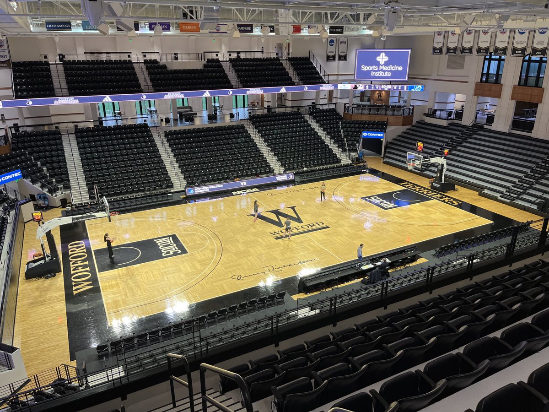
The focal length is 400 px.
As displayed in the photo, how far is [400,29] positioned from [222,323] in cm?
2175

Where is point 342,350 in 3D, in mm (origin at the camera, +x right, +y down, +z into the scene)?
(1361, 2900, 8023)

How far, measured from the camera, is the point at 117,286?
14.5 metres

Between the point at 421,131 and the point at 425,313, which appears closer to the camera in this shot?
the point at 425,313

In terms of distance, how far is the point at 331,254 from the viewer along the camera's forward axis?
53.6 feet

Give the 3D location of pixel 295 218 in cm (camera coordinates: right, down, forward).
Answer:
(107, 63, 2014)

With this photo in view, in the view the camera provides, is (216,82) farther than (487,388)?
Yes

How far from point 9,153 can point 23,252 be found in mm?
8290

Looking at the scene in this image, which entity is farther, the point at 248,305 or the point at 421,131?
the point at 421,131

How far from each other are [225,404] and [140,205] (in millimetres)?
17048

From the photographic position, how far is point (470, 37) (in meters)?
22.0

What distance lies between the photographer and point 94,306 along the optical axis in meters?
13.3

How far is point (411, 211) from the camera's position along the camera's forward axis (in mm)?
20938

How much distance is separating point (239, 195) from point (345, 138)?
11.7m

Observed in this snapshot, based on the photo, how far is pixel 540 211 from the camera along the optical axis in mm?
20172

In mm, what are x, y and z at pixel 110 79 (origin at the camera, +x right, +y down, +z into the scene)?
(-11854, -9168, 29031)

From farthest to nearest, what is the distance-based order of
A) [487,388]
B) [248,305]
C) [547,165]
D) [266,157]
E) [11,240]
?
[266,157] → [547,165] → [11,240] → [248,305] → [487,388]

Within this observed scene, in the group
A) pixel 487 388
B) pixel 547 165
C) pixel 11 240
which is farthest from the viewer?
pixel 547 165

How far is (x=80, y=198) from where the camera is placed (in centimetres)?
2239

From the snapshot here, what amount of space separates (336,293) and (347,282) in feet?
3.52

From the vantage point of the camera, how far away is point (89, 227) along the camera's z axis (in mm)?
19531

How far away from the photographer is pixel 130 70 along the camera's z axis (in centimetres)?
3055

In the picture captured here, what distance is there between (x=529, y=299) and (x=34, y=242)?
18.9 metres
